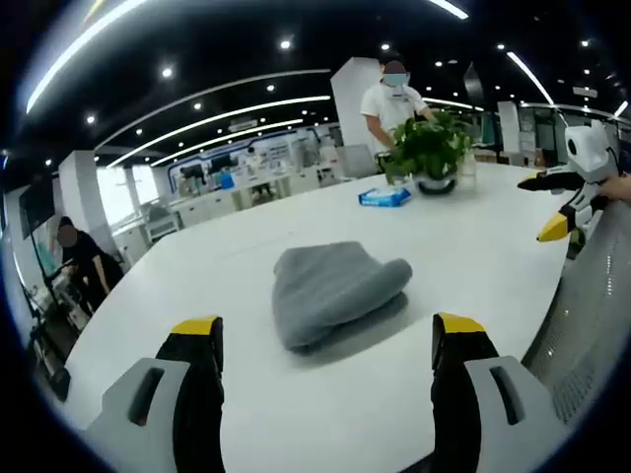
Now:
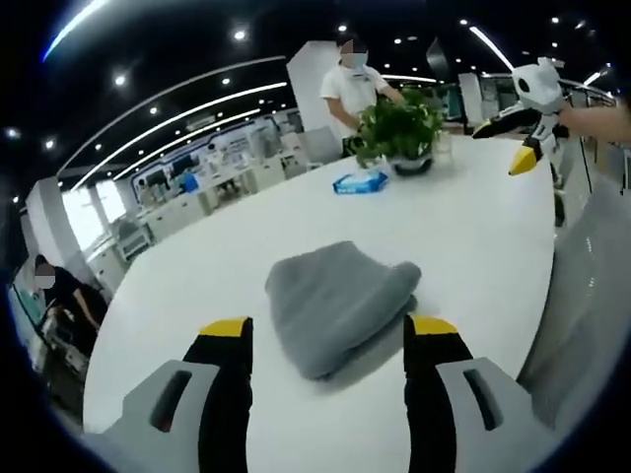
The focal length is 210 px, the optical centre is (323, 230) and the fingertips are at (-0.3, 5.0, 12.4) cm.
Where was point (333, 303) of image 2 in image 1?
[325, 286]
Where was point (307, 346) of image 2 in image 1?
[292, 319]
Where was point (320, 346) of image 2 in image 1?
[303, 320]
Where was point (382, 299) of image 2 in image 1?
[368, 288]
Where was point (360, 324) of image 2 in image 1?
[343, 307]
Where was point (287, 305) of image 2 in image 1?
[286, 285]
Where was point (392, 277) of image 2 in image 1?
[383, 271]
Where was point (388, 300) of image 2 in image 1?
[374, 290]
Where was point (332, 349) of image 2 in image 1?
[314, 324]
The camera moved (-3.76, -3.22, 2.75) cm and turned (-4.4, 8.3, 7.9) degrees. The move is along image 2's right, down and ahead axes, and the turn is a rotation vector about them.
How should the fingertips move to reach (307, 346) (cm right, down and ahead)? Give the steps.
Match in image 1: (292, 319)
Lens distortion: too large to triangulate
Estimated depth: about 20.1 cm
Right of the camera: about -1.8 cm
Down from the camera: about 12.5 cm
From the fingertips = (right, down, depth) - fingertips = (-1.8, 12.5, 20.1) - (-0.3, 5.0, 12.4) = (-1.5, 7.5, 7.7) cm
Between the fingers? no
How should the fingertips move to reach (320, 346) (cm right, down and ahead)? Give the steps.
Match in image 1: (303, 320)
Lens distortion: too large to triangulate
Estimated depth: about 19.2 cm
Right of the camera: about -0.2 cm
Down from the camera: about 11.9 cm
From the fingertips = (right, down, depth) - fingertips = (-0.2, 11.9, 19.2) - (-0.3, 5.0, 12.4) = (0.1, 6.9, 6.8) cm
Between the fingers? no
